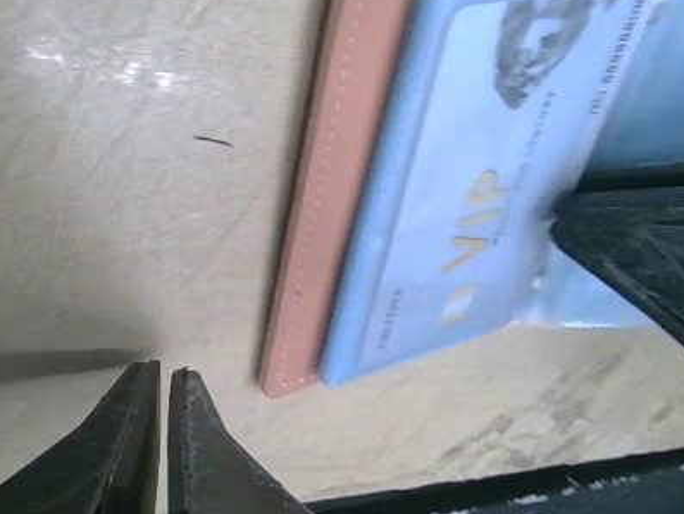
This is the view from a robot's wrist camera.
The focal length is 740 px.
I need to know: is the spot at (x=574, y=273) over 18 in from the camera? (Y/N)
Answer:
N
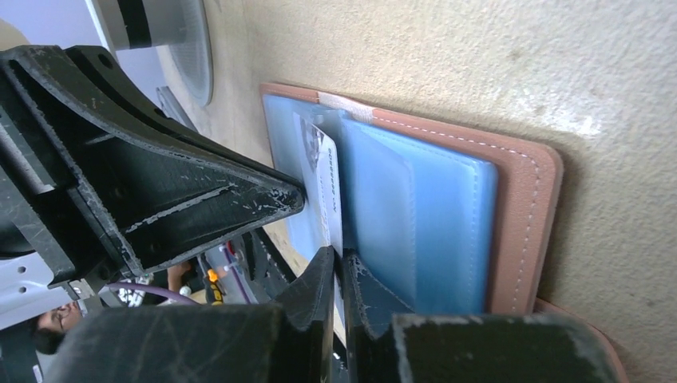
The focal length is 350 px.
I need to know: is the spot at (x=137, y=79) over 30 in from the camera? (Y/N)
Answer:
N
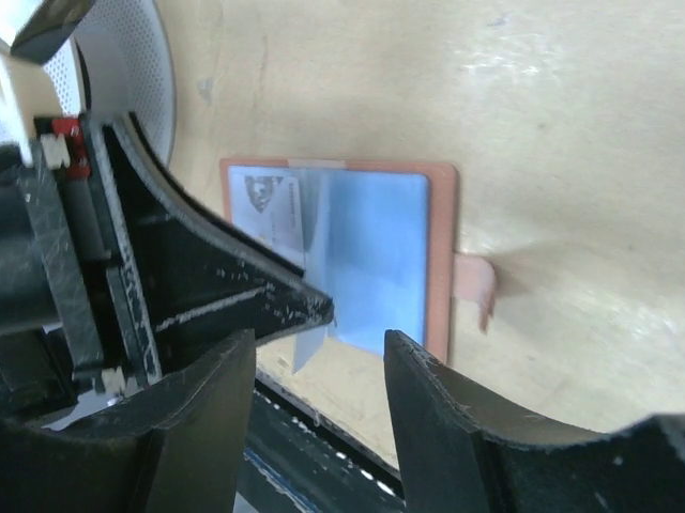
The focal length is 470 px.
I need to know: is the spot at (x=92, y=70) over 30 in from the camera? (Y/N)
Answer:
N
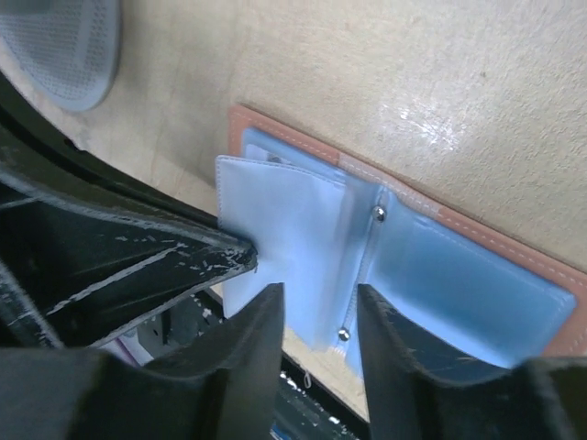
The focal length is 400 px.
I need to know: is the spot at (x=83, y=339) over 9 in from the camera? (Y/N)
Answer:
N
